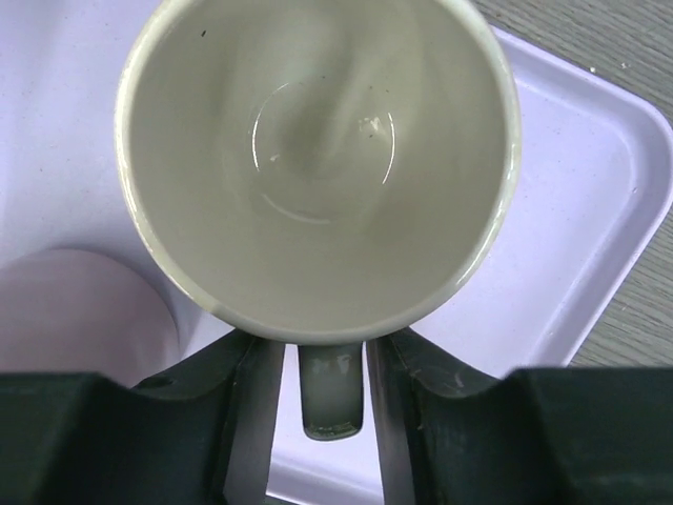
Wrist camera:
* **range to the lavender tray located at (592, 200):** 169 mm
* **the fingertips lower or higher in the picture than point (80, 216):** lower
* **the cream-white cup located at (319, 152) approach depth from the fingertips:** 37 mm
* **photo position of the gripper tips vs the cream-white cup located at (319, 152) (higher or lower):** lower
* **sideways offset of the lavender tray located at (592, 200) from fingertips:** 110 mm to the right
